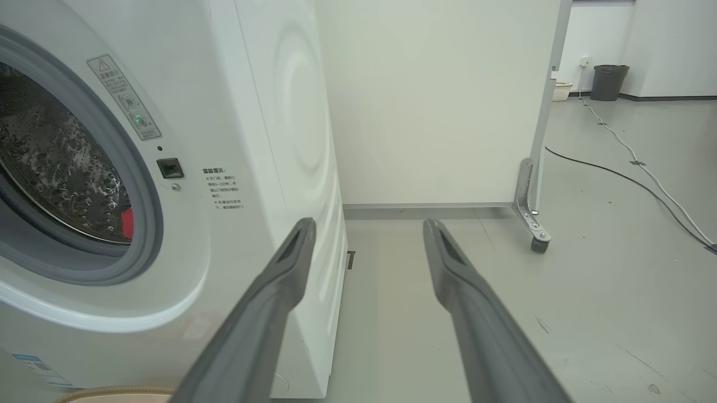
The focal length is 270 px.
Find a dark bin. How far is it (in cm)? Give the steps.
Pixel: (610, 81)
Edge pixels: (593, 80), (622, 84)
Size in the image = sqrt((622 - 593)^2 + (84 - 80)^2) = 29 px
Real size: about 23.6 cm
Distance = focal length * real size / size in the image = 270 * 23.6 / 29 = 219.7 cm
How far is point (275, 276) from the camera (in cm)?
7.6
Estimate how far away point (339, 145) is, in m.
0.845
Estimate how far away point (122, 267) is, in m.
0.343
